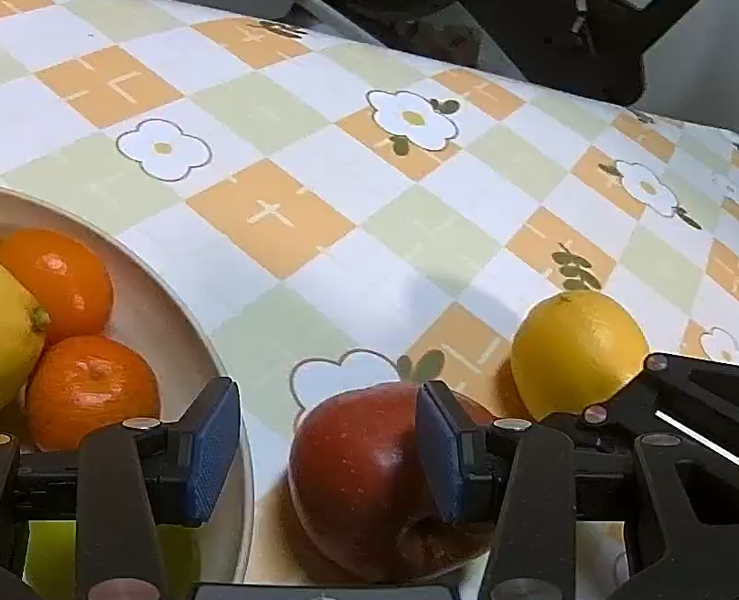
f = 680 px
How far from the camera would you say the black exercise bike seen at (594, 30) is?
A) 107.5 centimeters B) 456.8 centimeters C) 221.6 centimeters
A) 107.5 centimeters
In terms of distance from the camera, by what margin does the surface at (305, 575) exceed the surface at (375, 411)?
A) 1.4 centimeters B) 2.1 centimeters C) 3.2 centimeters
C) 3.2 centimeters
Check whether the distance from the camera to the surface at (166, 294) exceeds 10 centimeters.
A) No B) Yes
B) Yes
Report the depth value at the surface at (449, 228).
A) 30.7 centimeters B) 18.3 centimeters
A) 30.7 centimeters
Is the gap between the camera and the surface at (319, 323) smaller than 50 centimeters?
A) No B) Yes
B) Yes
